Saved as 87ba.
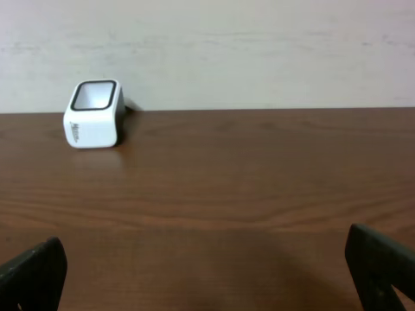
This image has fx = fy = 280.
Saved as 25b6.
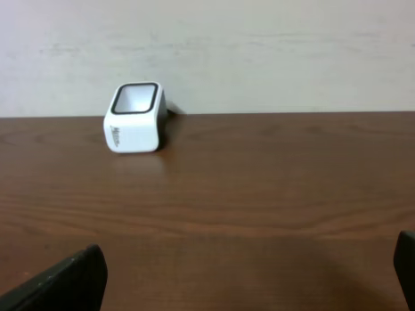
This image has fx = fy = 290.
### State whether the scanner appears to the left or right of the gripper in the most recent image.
Left.

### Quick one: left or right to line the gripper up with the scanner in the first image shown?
Left.

